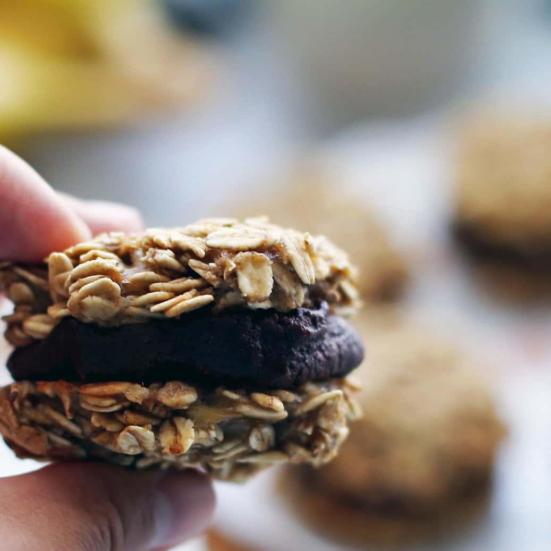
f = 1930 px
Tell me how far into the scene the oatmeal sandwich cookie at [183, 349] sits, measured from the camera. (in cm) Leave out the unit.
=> 27.4
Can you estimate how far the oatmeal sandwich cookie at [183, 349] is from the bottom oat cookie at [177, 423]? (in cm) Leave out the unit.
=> 1.1
